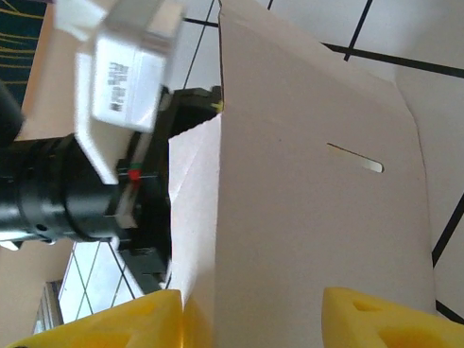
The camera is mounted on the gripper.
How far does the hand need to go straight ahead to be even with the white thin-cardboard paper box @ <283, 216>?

2.6 cm.

